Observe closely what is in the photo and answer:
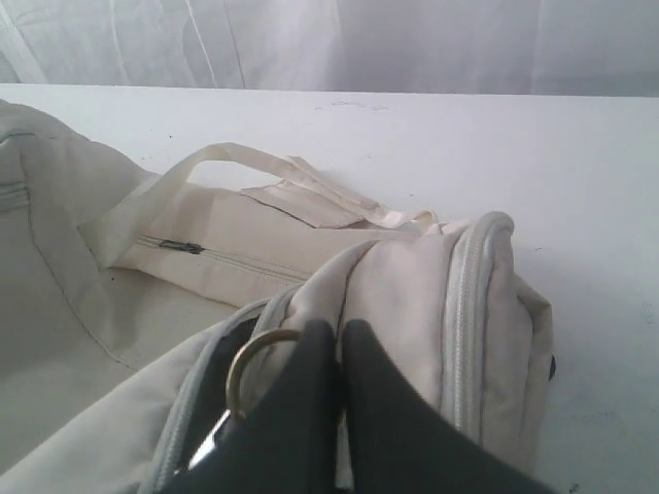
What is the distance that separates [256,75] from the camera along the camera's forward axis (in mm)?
803

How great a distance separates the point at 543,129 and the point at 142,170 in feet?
1.416

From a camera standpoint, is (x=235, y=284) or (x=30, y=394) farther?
(x=235, y=284)

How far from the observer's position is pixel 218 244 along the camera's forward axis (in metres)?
0.411

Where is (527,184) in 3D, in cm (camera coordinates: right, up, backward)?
(19.5, 4.1, -49.9)

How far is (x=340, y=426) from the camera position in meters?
0.109

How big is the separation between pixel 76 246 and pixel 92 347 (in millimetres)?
71

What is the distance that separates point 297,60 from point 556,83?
0.355 metres

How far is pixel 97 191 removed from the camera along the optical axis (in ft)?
1.319

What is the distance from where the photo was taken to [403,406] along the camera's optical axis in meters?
0.080

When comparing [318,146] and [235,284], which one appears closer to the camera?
[235,284]

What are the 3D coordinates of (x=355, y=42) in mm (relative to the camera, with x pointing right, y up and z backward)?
(37, 251, -693)

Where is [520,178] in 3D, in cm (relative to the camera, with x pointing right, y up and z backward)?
(19.1, 4.8, -50.7)

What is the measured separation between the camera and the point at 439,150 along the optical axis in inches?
22.10

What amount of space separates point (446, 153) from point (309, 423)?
1.667 ft

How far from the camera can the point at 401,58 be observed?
2.253 ft

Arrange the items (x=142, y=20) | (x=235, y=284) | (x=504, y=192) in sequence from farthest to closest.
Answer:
1. (x=142, y=20)
2. (x=504, y=192)
3. (x=235, y=284)

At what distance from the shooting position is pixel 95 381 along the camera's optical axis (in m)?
0.334

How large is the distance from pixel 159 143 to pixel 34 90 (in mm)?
352

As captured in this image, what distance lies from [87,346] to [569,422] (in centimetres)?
32.0

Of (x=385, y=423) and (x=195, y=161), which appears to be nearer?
(x=385, y=423)

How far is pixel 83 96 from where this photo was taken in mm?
805

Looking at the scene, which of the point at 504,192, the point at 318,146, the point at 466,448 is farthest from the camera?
the point at 318,146
